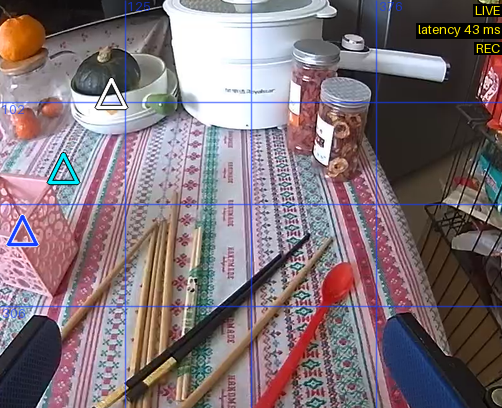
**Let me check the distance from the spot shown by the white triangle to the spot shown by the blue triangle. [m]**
~0.287 metres.

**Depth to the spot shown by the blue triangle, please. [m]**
~0.281 metres.

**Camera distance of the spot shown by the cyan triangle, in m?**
~0.487 metres.

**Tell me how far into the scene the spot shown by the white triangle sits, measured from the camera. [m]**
~0.504 metres.

